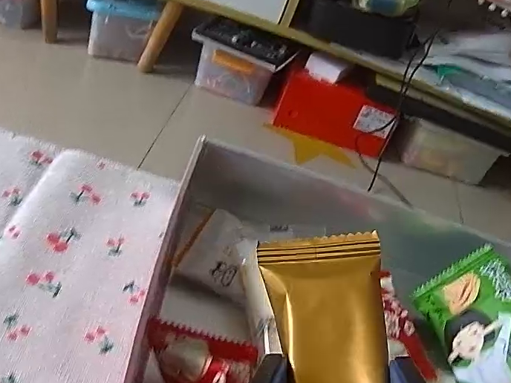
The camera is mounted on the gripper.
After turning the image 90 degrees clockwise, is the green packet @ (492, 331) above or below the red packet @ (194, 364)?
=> Below.
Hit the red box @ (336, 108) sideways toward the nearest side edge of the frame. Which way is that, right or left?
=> Right.
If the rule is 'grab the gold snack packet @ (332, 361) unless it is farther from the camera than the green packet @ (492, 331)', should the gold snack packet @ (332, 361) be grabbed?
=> Yes.
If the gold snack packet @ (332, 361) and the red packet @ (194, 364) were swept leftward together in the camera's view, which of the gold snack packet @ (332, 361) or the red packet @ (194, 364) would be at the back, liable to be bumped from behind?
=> The gold snack packet.
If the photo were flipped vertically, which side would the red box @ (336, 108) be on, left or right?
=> Right.
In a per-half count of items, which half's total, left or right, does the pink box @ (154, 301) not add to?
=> Right.
